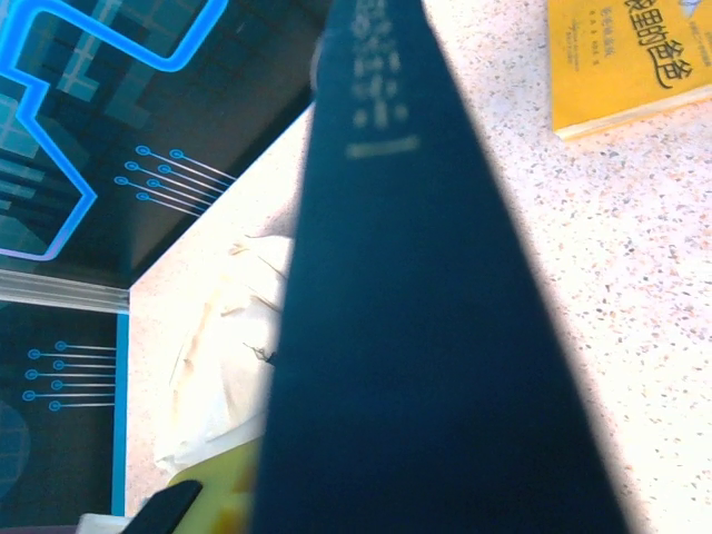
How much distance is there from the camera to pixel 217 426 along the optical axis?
0.442m

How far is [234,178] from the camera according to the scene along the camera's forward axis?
2.214 ft

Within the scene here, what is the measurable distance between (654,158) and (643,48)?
0.073m

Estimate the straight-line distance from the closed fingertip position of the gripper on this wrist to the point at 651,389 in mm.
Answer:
240

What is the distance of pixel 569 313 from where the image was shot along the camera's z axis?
296mm

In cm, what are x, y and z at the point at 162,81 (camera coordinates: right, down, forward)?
(-23.0, -22.5, 51.1)

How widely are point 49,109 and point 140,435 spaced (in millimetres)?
497

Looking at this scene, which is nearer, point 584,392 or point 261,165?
point 584,392

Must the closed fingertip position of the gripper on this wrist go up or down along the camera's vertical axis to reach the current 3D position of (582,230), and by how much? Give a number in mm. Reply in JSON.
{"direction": "up", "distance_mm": 63}

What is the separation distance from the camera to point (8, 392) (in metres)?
0.717

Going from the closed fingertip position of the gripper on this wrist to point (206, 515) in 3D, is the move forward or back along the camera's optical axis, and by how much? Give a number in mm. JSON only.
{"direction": "back", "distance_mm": 37}

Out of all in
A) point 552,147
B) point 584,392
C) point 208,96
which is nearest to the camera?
point 584,392

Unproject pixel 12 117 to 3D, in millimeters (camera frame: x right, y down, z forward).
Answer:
(-410, -183, 513)

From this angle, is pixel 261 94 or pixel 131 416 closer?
pixel 261 94

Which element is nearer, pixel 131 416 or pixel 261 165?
pixel 261 165

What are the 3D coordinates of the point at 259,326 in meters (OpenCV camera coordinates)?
(-0.097, 0.055, 0.432)

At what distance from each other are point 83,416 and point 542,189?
84.3cm

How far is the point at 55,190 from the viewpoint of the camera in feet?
2.049

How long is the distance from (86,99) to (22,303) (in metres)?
0.470

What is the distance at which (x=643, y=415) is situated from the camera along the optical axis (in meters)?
0.256

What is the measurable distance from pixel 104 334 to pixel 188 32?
0.642 metres

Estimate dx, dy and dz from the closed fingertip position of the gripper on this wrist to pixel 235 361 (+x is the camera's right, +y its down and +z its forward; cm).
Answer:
(-12.4, 5.5, 34.4)

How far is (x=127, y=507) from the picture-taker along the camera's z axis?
68.6 cm

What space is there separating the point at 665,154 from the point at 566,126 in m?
0.064

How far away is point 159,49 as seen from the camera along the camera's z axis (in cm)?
47.7

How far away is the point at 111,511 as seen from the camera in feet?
2.425

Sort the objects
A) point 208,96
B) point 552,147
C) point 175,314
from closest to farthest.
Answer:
point 552,147
point 208,96
point 175,314
